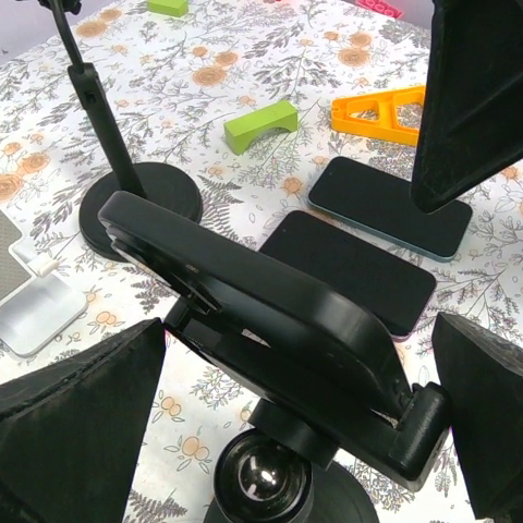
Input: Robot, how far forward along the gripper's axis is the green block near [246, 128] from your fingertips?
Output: The approach-axis offset between the TCP and the green block near [246, 128] is 0.333 meters.
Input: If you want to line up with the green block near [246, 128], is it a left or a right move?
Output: With the gripper as reference, the green block near [246, 128] sits to the left.
